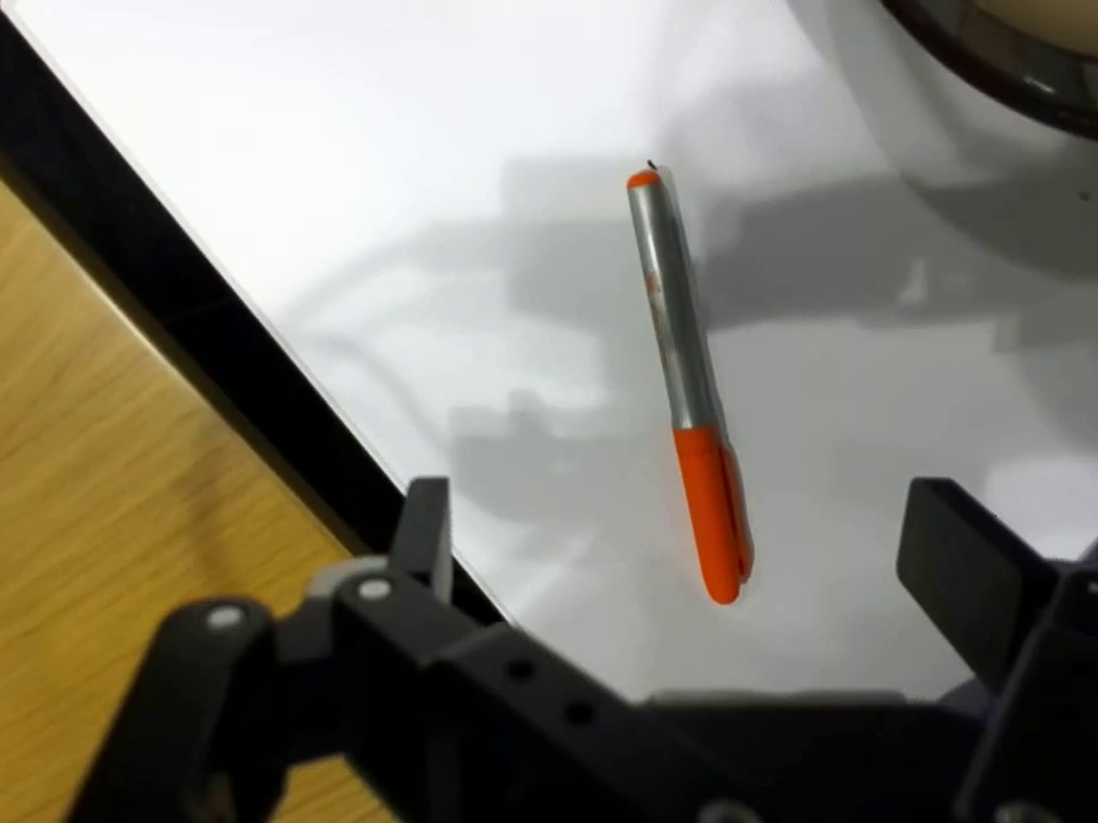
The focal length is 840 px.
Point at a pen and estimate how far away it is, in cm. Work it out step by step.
Location: (673, 309)
Endpoints: (647, 167), (735, 599)
Span in pixels = √((735 - 647)² + (599 - 167)²) = 441 px
Actual span ≈ 14.1 cm
Distance from the camera = focal length · actual span / span in pixels = 840 · 14.1 / 441 = 26.9 cm
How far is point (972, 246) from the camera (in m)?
0.234
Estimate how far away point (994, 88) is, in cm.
17.4
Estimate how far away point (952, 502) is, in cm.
14.3
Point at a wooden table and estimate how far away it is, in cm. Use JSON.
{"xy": [6, 456], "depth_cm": 27.5}
